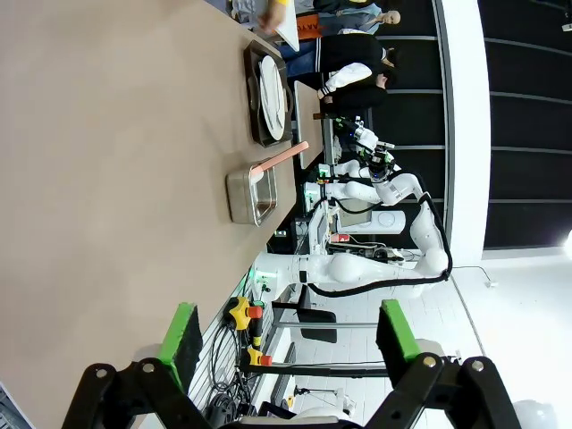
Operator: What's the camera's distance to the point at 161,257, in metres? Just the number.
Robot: 0.420
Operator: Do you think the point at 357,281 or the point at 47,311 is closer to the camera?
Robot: point at 47,311
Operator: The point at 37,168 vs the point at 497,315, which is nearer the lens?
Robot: point at 37,168
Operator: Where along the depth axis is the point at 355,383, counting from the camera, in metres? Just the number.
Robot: 2.504
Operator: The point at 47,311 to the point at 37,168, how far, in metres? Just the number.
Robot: 0.129
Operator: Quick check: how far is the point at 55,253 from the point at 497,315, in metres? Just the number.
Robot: 3.873
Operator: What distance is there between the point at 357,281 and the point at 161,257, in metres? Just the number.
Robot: 0.798
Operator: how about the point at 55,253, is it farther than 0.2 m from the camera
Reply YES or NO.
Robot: YES
